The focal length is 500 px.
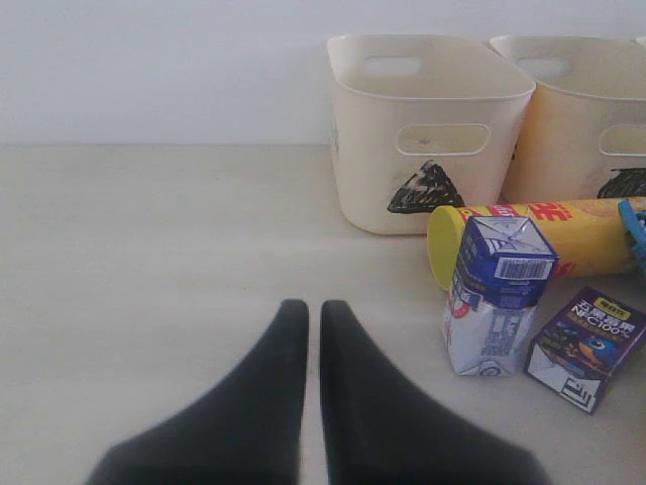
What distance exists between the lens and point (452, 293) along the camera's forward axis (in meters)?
0.346

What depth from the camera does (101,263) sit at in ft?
1.515

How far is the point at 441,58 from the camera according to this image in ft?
2.051

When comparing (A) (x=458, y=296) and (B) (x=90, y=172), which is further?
(B) (x=90, y=172)

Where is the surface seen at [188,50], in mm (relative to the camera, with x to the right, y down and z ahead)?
(-163, -209, 616)

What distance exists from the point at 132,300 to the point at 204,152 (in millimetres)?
293

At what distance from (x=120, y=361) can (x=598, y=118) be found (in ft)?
1.427

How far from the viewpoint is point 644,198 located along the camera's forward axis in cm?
44.3

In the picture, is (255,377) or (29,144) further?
(29,144)

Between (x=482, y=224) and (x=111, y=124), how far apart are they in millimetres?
530

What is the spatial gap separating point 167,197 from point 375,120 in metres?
0.267

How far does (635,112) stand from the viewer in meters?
0.428

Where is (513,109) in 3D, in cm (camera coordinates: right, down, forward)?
(16.6, -9.5, 43.1)

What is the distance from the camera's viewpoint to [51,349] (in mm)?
374

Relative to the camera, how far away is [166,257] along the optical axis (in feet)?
1.544

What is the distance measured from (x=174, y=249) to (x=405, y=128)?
24.6 cm

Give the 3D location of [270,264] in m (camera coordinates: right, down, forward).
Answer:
(-0.048, 0.041, 0.464)

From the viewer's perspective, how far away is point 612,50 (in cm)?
61.4

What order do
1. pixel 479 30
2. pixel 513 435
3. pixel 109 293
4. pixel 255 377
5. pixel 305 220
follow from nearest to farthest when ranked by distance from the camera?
pixel 255 377, pixel 513 435, pixel 109 293, pixel 305 220, pixel 479 30

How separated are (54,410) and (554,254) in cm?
33.3

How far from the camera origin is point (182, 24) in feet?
1.970

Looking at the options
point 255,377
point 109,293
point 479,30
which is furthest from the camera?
point 479,30

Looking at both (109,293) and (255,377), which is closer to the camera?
(255,377)
